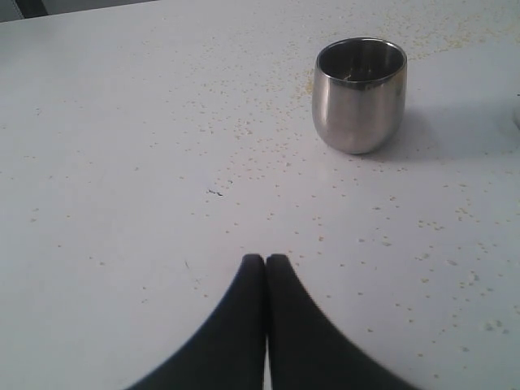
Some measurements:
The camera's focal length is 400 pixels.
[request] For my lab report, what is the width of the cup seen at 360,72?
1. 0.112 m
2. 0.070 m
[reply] 2
